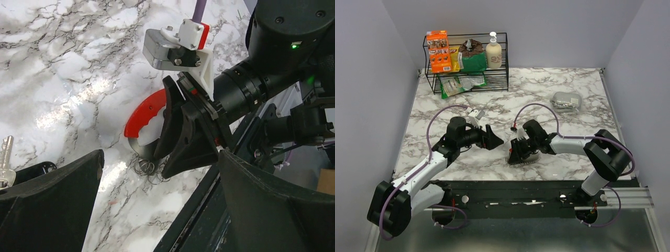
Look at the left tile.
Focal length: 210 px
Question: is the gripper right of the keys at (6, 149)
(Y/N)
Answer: Y

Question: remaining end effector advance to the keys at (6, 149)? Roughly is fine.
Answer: 0.03 metres

